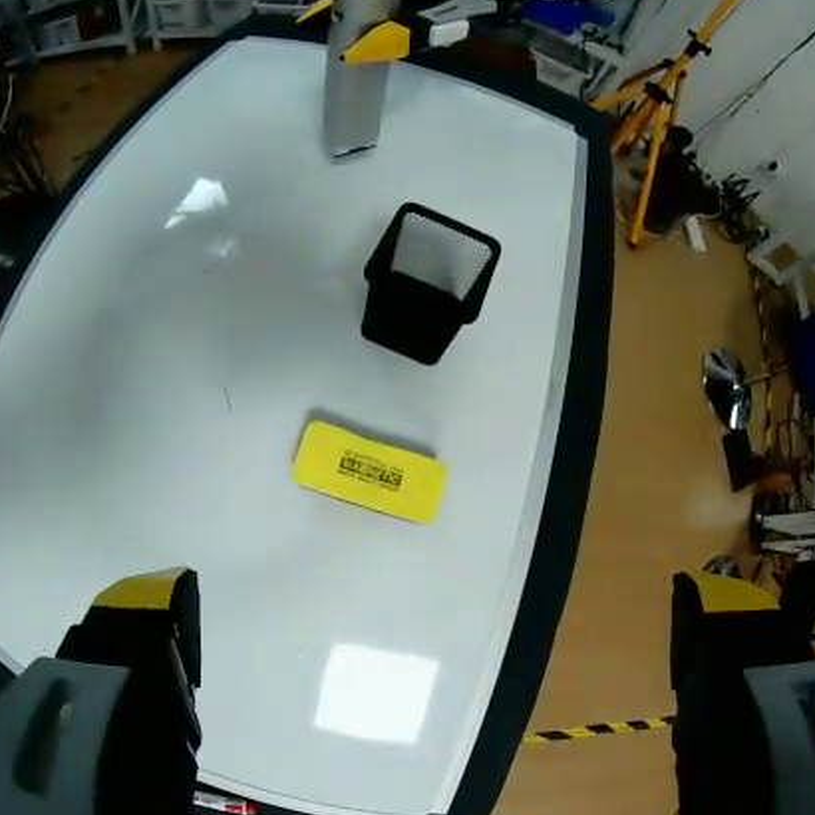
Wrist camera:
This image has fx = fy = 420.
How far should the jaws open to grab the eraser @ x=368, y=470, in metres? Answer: 0.049 metres.
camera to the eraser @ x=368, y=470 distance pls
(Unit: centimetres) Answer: 29.5 centimetres.
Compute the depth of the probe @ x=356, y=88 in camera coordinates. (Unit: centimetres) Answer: 26.6 centimetres.
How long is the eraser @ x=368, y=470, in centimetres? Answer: 11.1 centimetres.
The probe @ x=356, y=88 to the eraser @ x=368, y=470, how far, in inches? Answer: 11.9 inches.
